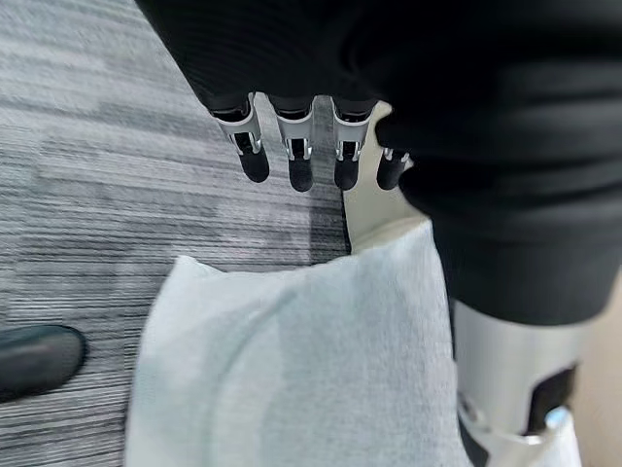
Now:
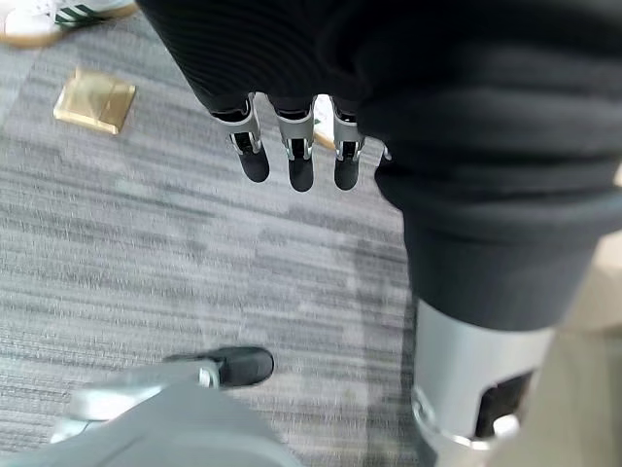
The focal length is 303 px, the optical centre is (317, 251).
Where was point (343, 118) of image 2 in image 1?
on the gripper
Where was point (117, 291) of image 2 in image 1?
out of view
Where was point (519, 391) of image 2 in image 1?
on the gripper
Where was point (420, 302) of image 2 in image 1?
on the gripper
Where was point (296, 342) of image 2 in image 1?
[132, 308]
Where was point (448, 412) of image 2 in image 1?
on the gripper
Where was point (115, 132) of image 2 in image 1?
out of view
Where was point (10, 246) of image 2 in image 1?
out of view
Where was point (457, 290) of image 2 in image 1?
on the gripper
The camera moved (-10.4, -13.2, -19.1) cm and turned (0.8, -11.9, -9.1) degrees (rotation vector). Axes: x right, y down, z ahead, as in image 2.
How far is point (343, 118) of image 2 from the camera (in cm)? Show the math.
Match in image 1: it moves with the camera, so can't triangulate
Depth by eye ≈ 14.4 cm
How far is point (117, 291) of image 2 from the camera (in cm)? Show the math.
Match in image 1: out of view, so can't triangulate
Depth by eye ≈ 52.2 cm
